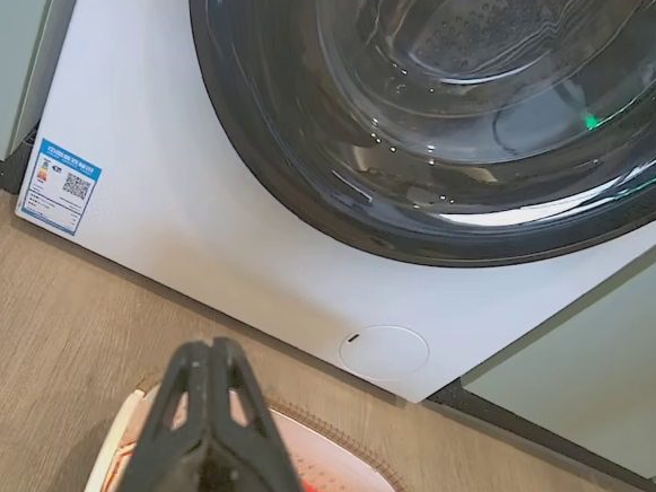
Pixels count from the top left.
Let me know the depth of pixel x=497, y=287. 663 millimeters.
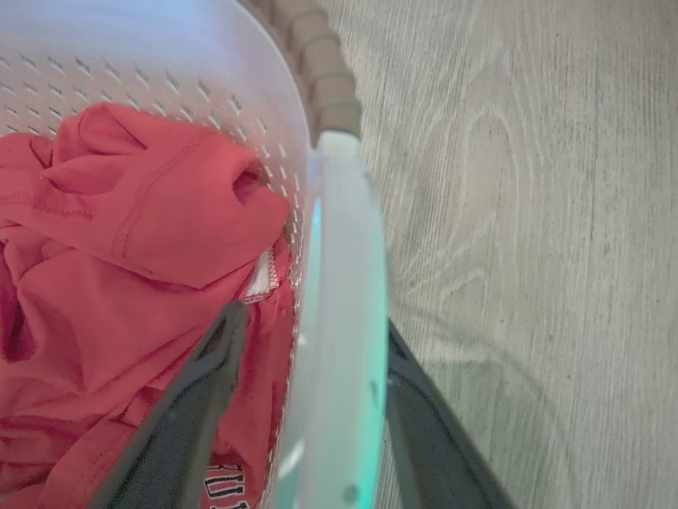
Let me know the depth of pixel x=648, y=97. 262 millimeters.
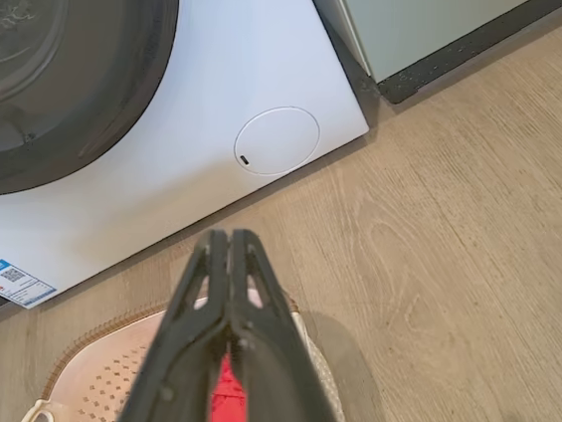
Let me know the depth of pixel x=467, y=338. 513 millimeters.
